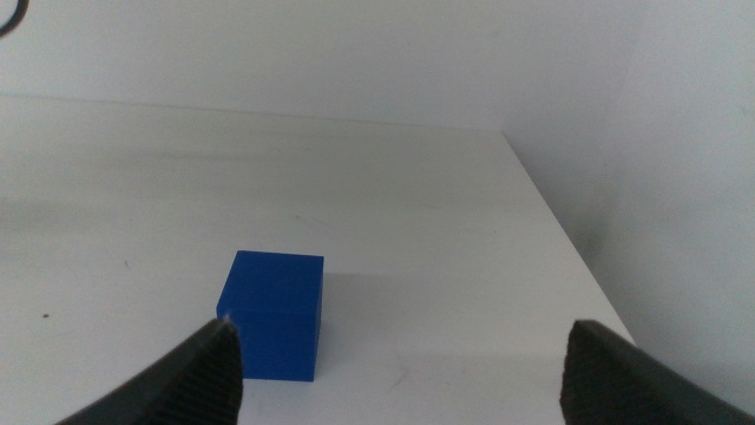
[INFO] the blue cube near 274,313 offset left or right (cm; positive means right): -5.7
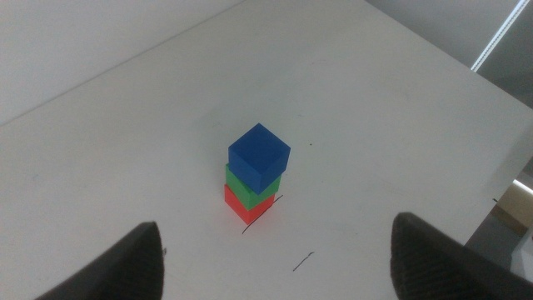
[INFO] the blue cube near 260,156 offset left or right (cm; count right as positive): -1.1
